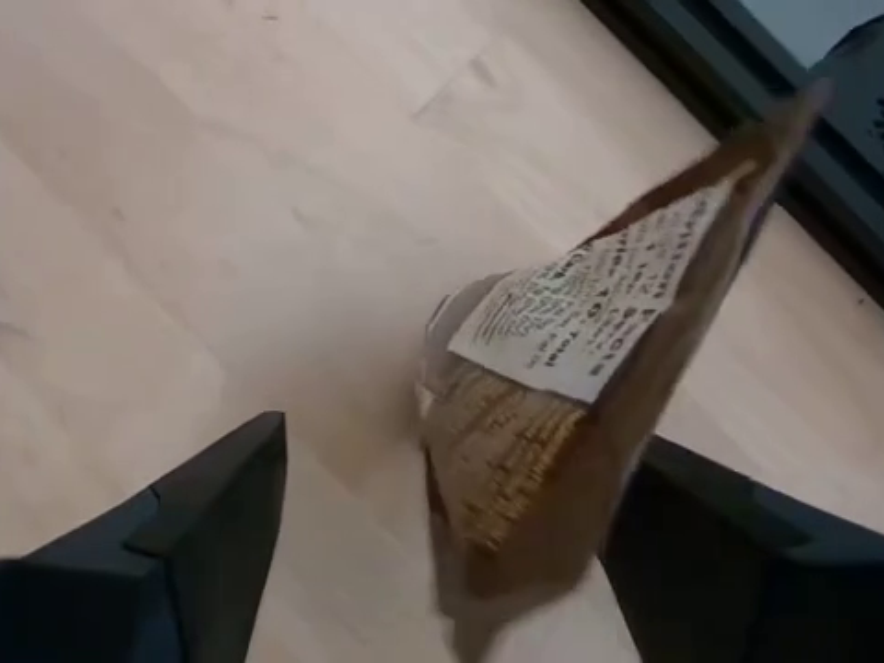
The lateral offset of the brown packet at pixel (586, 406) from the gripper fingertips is 16 mm right.
